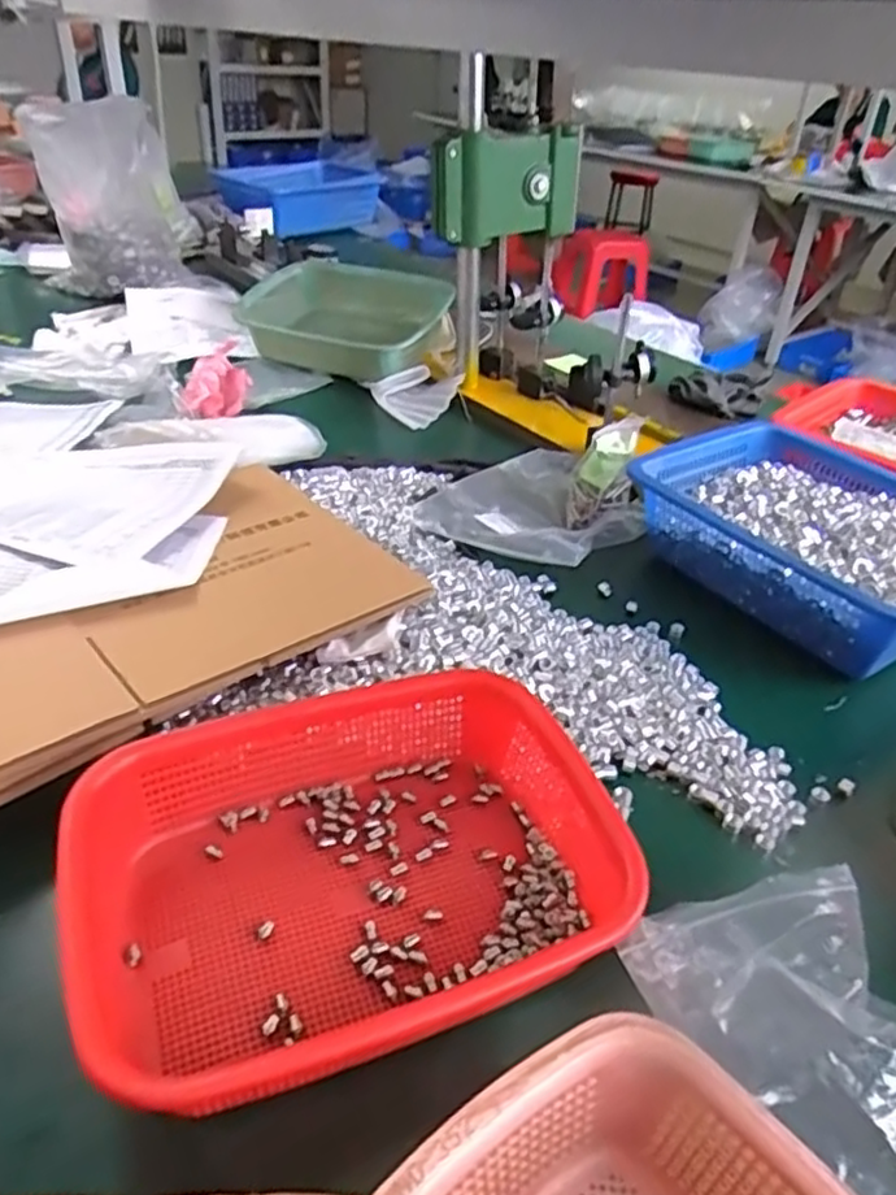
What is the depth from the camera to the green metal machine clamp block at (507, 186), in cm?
100.4
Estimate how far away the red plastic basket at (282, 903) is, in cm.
46.1
